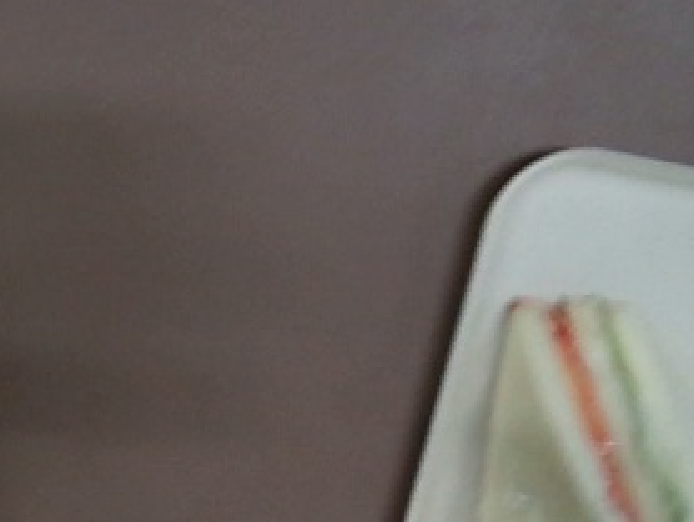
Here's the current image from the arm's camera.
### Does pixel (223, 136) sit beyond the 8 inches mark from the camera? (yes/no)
yes

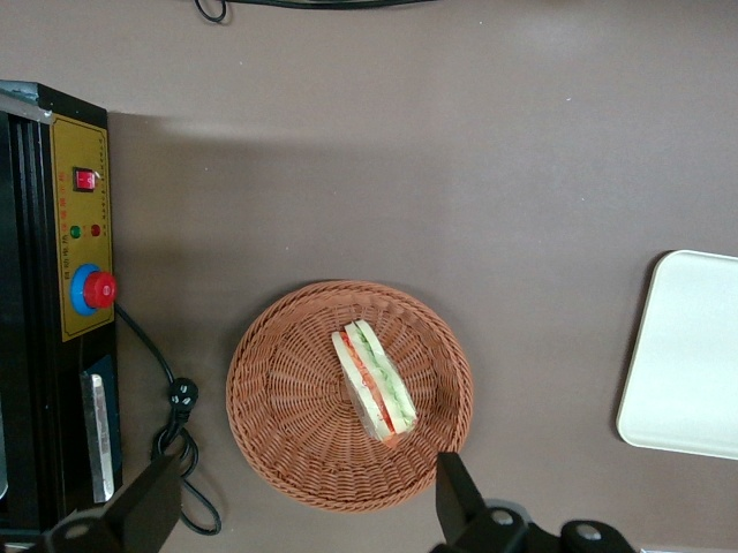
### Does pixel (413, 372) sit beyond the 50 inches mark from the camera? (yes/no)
no

